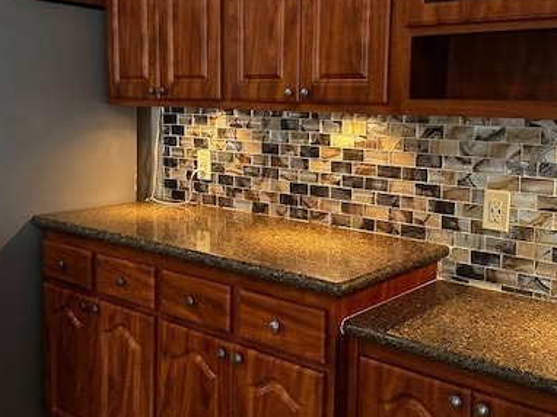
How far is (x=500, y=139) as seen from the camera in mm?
2025

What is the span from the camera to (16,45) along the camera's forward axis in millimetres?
2519

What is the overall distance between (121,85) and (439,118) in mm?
1356

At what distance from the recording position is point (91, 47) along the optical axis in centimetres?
277

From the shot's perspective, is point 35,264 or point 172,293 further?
point 35,264

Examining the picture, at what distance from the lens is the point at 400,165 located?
7.49 ft

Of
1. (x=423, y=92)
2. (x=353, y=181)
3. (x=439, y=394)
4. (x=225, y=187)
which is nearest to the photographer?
(x=439, y=394)

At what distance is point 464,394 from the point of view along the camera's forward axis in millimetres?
1566

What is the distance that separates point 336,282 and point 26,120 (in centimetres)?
150

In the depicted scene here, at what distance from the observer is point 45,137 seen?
267 centimetres

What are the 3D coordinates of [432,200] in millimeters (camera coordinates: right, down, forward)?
(516, -28, 2209)

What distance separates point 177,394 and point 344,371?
702 mm

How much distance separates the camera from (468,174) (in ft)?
6.92

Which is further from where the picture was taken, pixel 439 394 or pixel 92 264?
pixel 92 264

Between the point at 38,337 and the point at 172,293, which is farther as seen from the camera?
the point at 38,337

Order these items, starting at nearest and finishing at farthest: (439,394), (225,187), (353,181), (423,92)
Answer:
(439,394)
(423,92)
(353,181)
(225,187)

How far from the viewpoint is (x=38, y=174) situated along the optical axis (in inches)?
105

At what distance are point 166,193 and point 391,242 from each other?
124 centimetres

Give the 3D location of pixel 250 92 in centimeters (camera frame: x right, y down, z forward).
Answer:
(-10, -41, 230)

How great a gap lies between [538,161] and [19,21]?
6.38ft

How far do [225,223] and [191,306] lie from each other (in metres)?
0.48

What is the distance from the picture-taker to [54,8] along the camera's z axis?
2622mm

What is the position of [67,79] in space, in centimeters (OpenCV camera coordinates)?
(-86, -53, 271)
